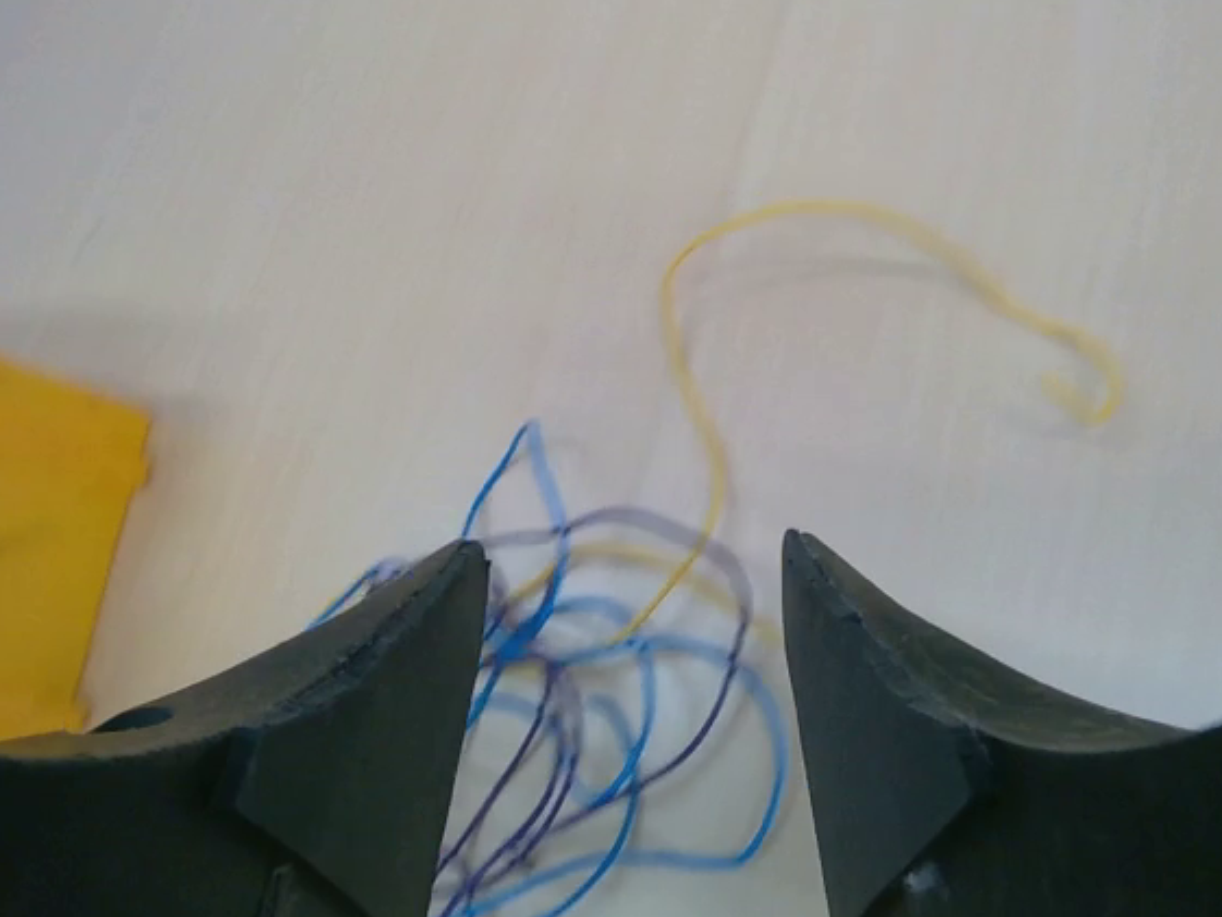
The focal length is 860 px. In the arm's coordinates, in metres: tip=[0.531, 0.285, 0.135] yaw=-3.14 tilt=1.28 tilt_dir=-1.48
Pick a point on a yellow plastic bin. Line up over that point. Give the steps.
Yellow plastic bin: pixel (55, 467)
Where the gripper would land: (751, 648)
Gap right in the picture ≈ -0.225 m
Gap up in the picture ≈ 0.065 m
Picture right, in the arm's axes = (cos(yaw), sin(yaw)) = (cos(-3.14), sin(-3.14)) = (-1.000, -0.002)
Picture up, in the arm's axes = (-sin(yaw), cos(yaw)) = (0.002, -1.000)
Move = gap right × picture right + gap up × picture up = -0.225 × (-1.000, -0.002) + 0.065 × (0.002, -1.000) = (0.225, -0.065) m
Target = tip + move = (0.531, 0.285) + (0.225, -0.065) = (0.756, 0.220) m
Distance to move = √(0.225² + (-0.065)²) = 0.234 m
Lined up already (within 0.02 m)? 0.234 ≥ 0.02, so no
